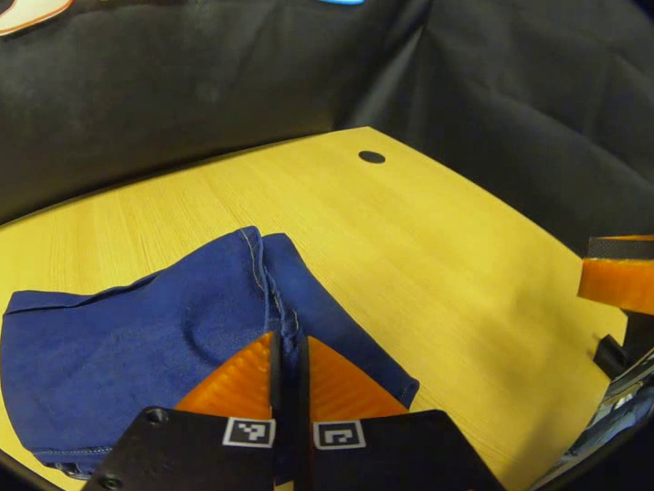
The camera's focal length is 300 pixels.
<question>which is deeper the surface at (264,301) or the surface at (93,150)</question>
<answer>The surface at (93,150).</answer>
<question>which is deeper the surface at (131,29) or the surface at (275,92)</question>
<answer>The surface at (275,92).</answer>
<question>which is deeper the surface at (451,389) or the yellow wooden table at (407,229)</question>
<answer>The yellow wooden table at (407,229).</answer>
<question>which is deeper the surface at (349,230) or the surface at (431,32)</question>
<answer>The surface at (431,32).</answer>
